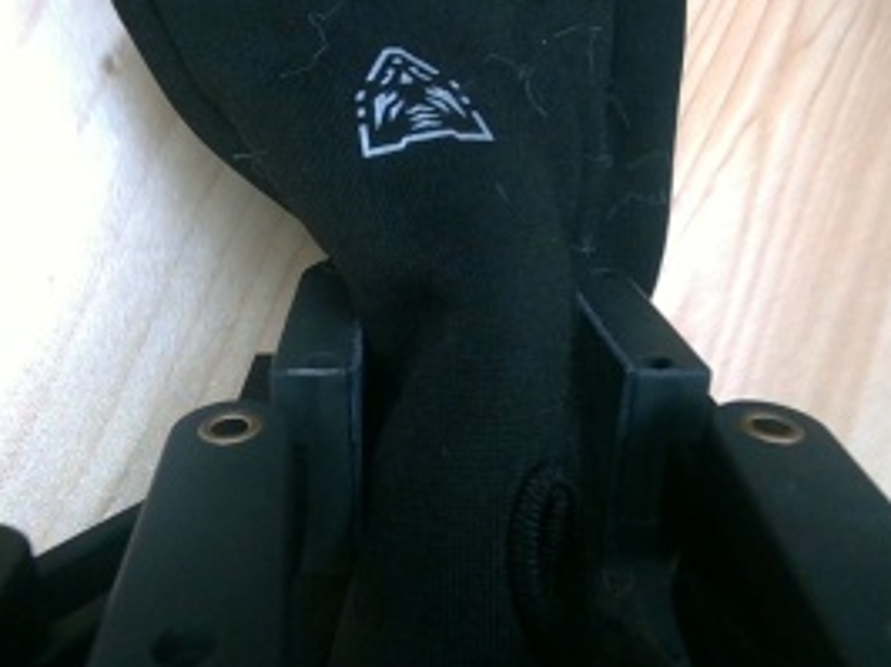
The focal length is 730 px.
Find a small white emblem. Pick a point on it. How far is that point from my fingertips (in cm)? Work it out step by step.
Where the fingertips would meet: at (474, 370), depth ~ 11.2 cm
Small white emblem: at (417, 105), depth ~ 9.3 cm
Forward = object depth - fingertip depth = 9.3 - 11.2 = -1.9 cm
Right of the fingertips ~ -0.9 cm
Down from the fingertips ~ -3.5 cm
Distance = sqrt(forward**2 + right**2 + down**2) = sqrt((-1.9)**2 + (-0.9)**2 + (-3.5)**2) = 4.1 cm
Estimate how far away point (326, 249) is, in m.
0.095
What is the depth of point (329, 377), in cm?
7.9
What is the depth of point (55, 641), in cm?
6.3
